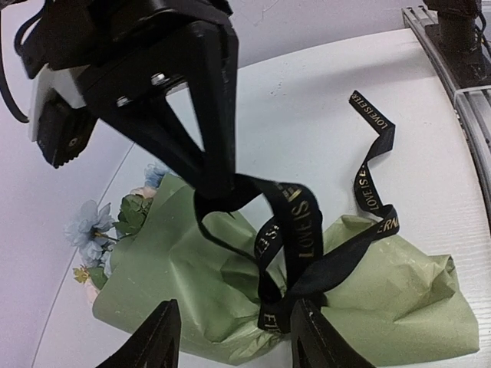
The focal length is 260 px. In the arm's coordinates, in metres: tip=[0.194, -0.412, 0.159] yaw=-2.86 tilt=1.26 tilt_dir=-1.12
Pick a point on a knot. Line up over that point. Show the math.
Knot: at (286, 298)
Going straight down, the gripper lands at: (320, 345)
Gap right in the image ≈ -0.001 m
Gap up in the image ≈ 0.024 m
Image right, in the arm's axes = (cos(yaw), sin(yaw)) = (cos(-2.86), sin(-2.86)) = (-0.961, -0.278)
Image up, in the arm's axes = (-sin(yaw), cos(yaw)) = (0.278, -0.961)
Move = gap right × image right + gap up × image up = -0.001 × (-0.961, -0.278) + 0.024 × (0.278, -0.961) = (0.008, -0.023) m
Goal = tip + move = (0.194, -0.412) + (0.008, -0.023) = (0.202, -0.435) m
Distance to move = √(0.008² + (-0.023)²) = 0.024 m
Lined up before the move (within 0.02 m)? 0.024 ≥ 0.02, so no
